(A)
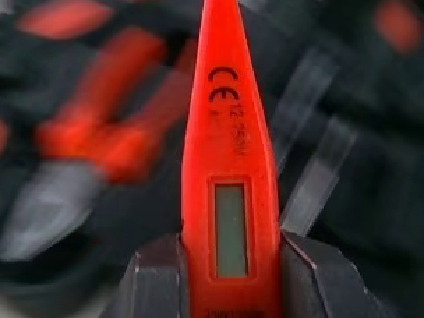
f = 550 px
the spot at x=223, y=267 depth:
0.087 metres
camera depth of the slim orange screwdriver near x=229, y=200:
0.093 metres
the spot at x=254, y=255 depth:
0.088 metres
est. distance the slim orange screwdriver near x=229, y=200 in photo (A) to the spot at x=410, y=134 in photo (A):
0.170 metres
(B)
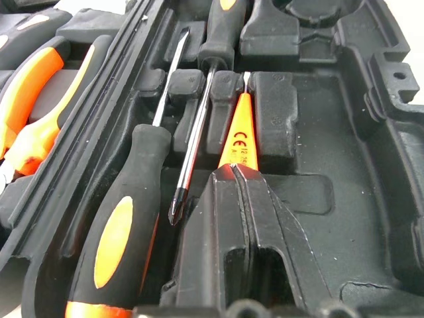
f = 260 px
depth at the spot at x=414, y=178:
0.095 metres
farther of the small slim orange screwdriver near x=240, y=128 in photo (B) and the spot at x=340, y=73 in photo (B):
the spot at x=340, y=73 in photo (B)
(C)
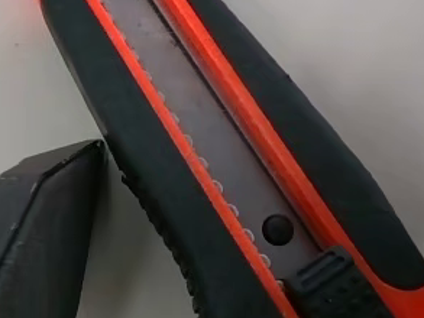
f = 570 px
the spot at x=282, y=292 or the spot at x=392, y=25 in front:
the spot at x=282, y=292
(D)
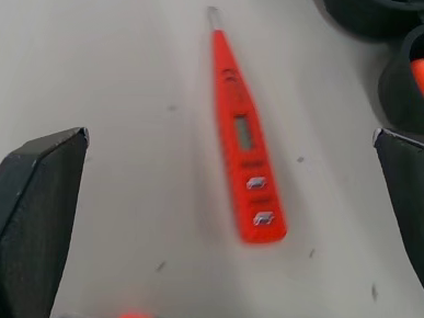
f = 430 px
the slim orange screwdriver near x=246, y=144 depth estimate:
0.173 metres
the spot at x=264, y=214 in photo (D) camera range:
0.162 metres
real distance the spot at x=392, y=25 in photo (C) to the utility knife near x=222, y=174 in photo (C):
0.054 metres
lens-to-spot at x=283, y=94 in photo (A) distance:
0.255 metres
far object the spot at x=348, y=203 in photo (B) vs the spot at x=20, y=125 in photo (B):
the spot at x=20, y=125 in photo (B)
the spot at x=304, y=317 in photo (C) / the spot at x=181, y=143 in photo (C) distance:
0.031 metres
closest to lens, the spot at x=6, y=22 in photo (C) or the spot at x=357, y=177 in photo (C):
the spot at x=357, y=177 in photo (C)
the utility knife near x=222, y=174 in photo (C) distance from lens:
0.092 metres
